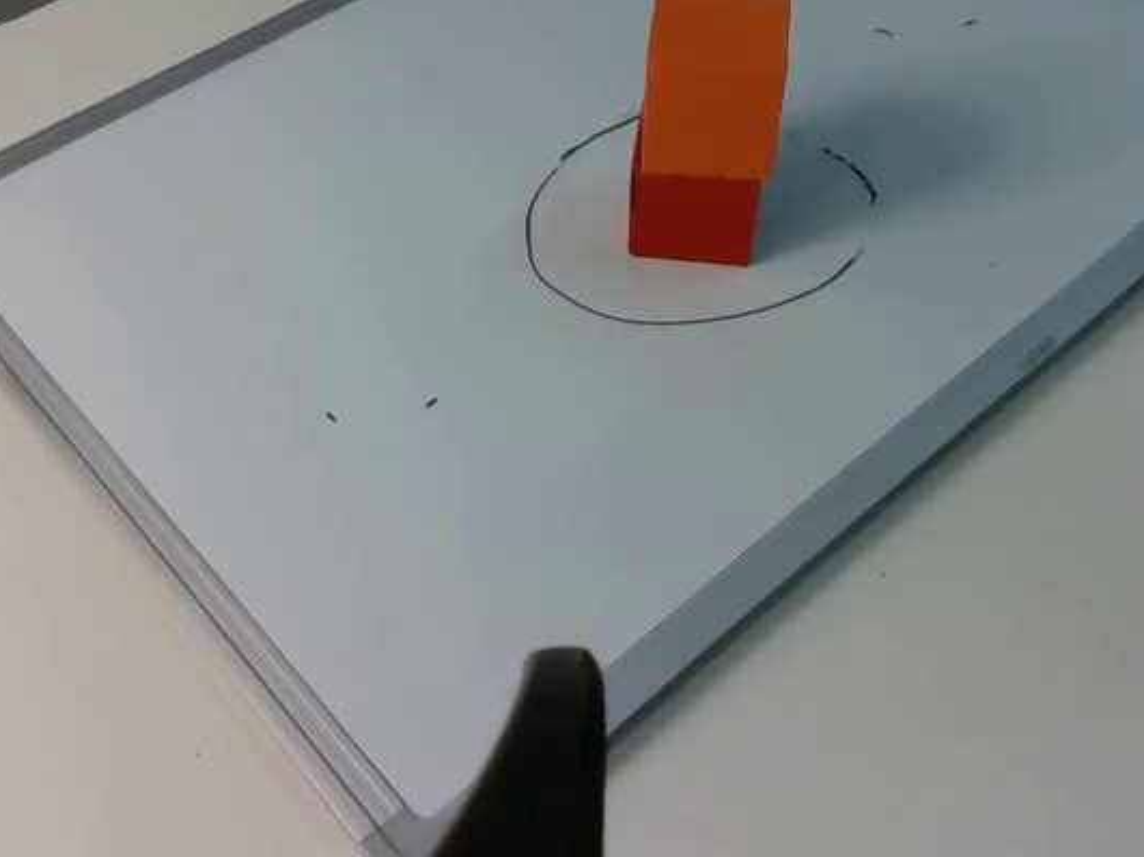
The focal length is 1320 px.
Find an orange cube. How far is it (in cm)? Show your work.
Pixel: (718, 82)
Opposite edges: (640, 114), (781, 130)
Apparent size = sqrt((781 - 640)^2 + (130 - 114)^2) = 142 px
Physical size ≈ 5.2 cm
Distance = focal length * physical size / apparent size = 1320 * 5.2 / 142 = 48.3 cm
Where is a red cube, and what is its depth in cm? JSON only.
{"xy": [690, 216], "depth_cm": 51.8}
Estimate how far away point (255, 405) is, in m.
0.503
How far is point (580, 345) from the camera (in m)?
0.513
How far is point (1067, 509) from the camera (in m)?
0.462
